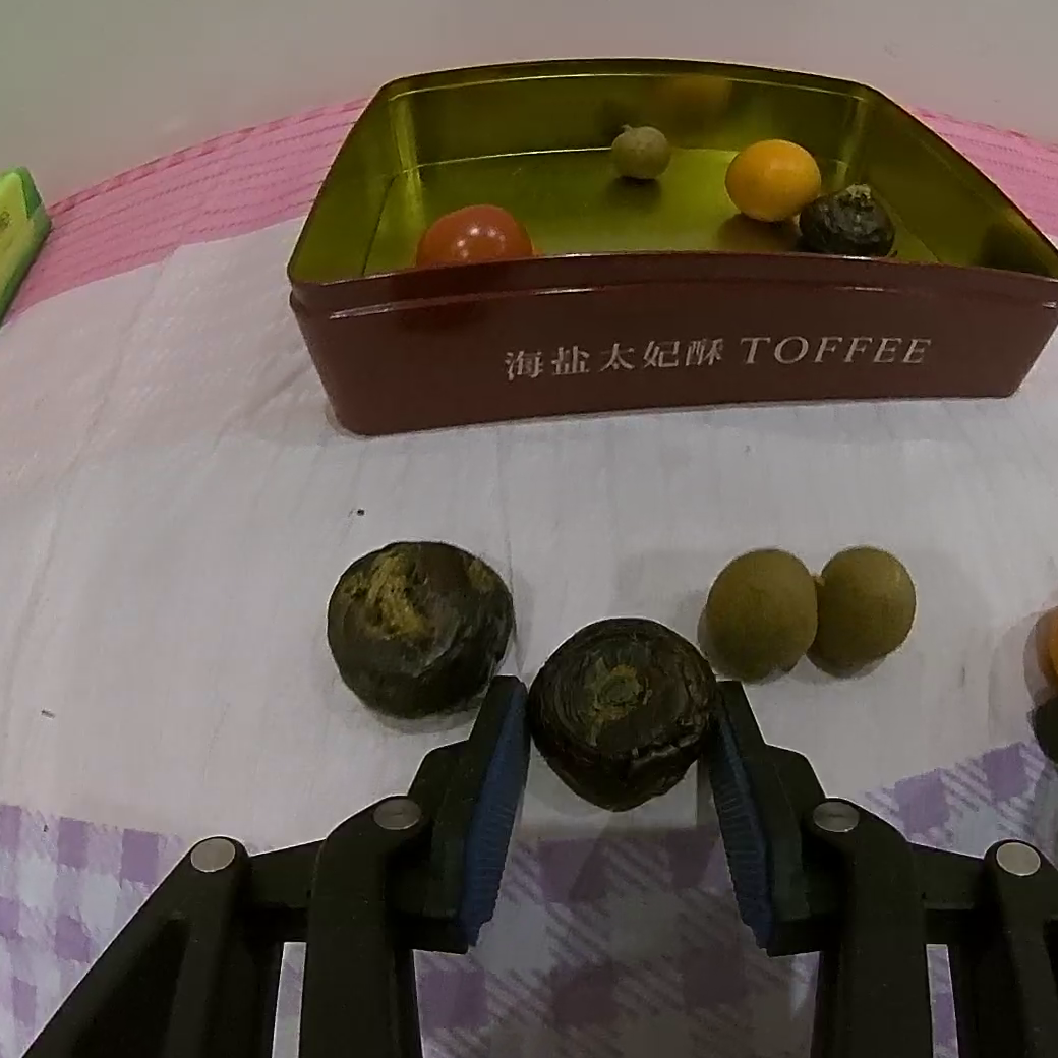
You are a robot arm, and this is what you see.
### Would shifting the small tan round fruit @ 760,618 a little to the left in the picture bring it closer to the dark wrinkled fruit @ 420,618 there?
[A] no
[B] yes
[B] yes

### If you faced the camera, which of your ears, right or left, would be farther from the orange @ 771,181?
[A] right
[B] left
[A] right

### After a left-right flip of the image, is the dark wrinkled fruit @ 420,618 to the left or right of the small tan round fruit @ 760,618?
[A] left
[B] right
[B] right

### Suppose the left side of the image were blacked out. Would the orange @ 771,181 be hidden?
[A] yes
[B] no
[B] no

